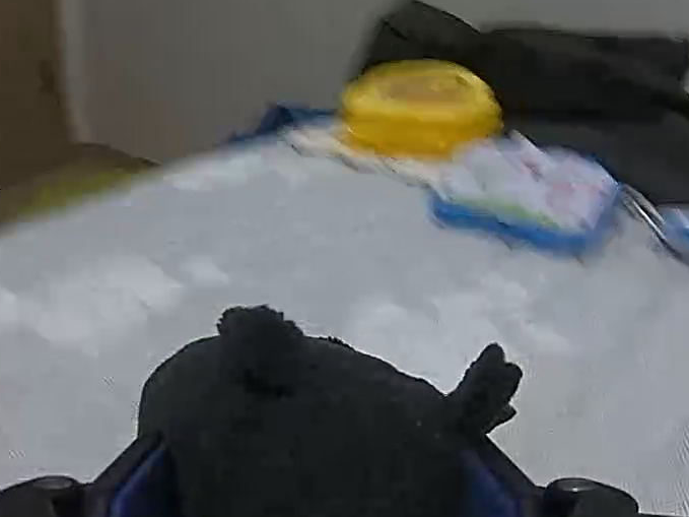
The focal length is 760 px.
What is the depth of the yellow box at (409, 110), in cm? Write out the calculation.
Real size ≈ 17.1 cm
Edge pixels: (339, 110), (500, 110)
Apparent size = 500 - 339 = 161 px
Depth = focal length * real size / apparent size = 760 * 17.1 / 161 = 80.7 cm
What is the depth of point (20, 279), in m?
0.569
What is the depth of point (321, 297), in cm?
54.6
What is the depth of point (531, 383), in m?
0.447
